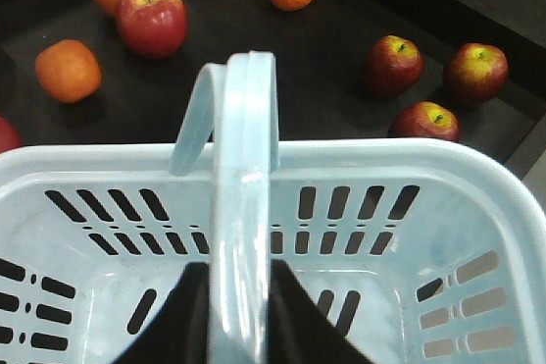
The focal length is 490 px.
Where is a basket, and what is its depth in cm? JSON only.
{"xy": [414, 239], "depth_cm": 27.8}
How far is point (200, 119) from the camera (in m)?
0.19
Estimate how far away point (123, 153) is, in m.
0.24
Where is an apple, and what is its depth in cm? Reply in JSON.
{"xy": [152, 22], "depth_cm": 62.1}
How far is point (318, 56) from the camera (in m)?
0.71
